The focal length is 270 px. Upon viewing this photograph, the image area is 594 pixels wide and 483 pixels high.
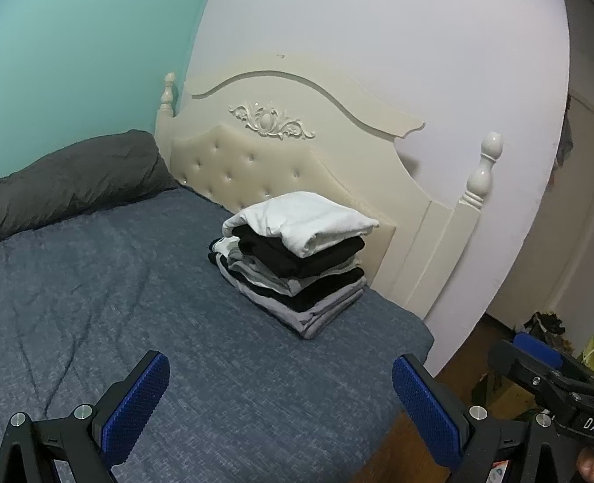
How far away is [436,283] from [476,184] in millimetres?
299

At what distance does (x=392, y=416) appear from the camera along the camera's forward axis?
44.6 centimetres

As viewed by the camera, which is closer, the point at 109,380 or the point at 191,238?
the point at 109,380

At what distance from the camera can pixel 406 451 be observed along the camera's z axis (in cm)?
90.6

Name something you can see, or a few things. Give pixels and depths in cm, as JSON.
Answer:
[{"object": "rolled dark duvet", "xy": [71, 183], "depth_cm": 74.8}, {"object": "cream headboard", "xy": [279, 147], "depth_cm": 87.0}, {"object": "blue bed", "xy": [102, 289], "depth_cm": 55.3}]

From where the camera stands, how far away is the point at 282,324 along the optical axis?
2.007 feet

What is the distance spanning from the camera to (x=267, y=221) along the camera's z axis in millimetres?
551

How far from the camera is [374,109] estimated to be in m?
0.681

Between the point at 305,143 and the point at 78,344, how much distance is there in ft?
2.692

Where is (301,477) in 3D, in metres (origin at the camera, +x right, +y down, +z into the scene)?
(0.015, 0.367, 0.309)

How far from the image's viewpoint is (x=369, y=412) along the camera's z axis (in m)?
0.442

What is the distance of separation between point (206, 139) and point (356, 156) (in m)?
0.652

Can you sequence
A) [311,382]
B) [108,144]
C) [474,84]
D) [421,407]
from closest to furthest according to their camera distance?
[421,407], [311,382], [474,84], [108,144]

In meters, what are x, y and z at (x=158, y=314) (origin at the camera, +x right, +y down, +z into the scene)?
(-0.317, 0.161, 0.548)

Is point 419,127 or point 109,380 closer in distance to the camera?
point 109,380

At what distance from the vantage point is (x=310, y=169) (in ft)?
2.713

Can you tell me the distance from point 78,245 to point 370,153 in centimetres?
93.9

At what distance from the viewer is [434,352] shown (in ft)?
2.692
